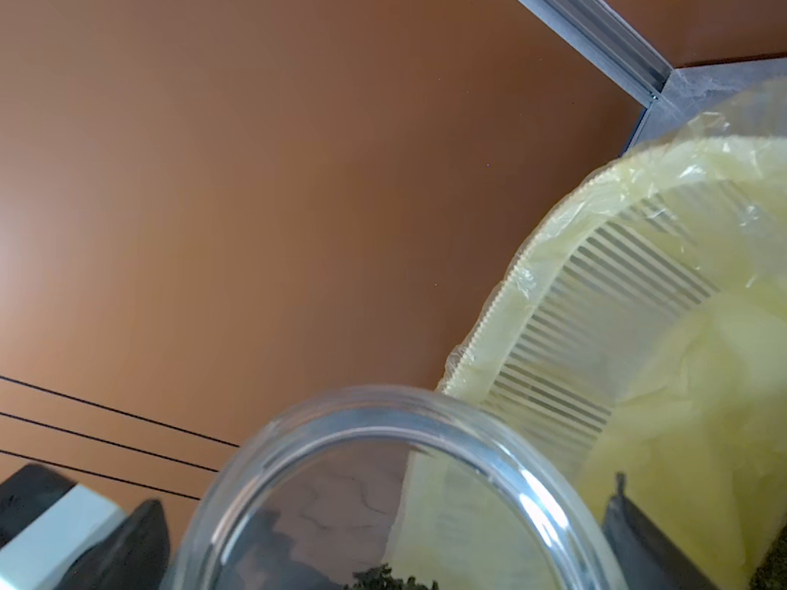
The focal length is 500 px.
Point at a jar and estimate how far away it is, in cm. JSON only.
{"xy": [386, 476], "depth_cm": 9.9}
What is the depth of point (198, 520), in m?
0.09
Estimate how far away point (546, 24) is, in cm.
62.5
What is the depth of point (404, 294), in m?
0.63
